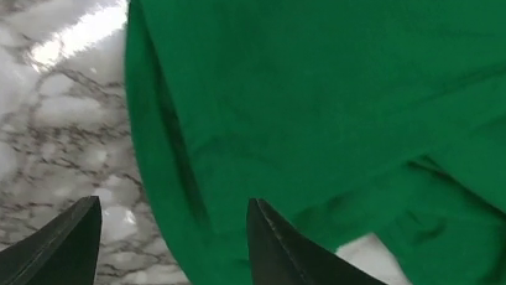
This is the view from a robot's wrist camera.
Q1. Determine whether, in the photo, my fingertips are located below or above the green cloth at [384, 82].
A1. below

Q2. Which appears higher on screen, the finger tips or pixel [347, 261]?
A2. the finger tips

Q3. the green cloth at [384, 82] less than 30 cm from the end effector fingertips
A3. yep

